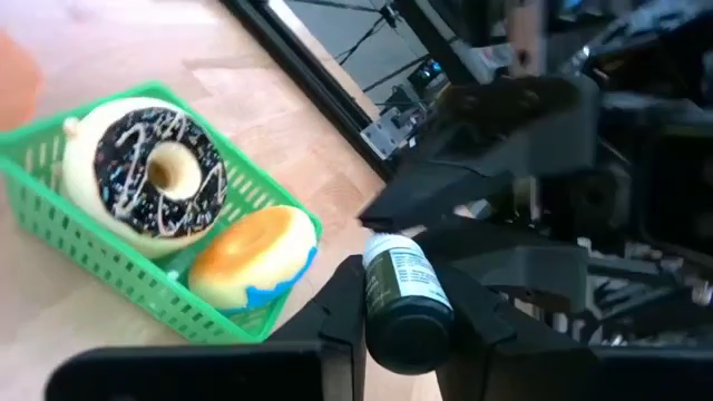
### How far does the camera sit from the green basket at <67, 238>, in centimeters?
I'd estimate 17.9 centimeters.

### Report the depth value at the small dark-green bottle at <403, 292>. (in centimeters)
Approximately 7.6 centimeters.

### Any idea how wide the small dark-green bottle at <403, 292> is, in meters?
Around 0.018 meters across.

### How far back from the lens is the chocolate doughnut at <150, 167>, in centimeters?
Somewhere near 18.1 centimeters.

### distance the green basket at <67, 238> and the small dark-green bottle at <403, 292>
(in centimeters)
Looks like 18.6 centimeters.

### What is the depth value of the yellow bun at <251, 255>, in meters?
That's 0.200 meters.

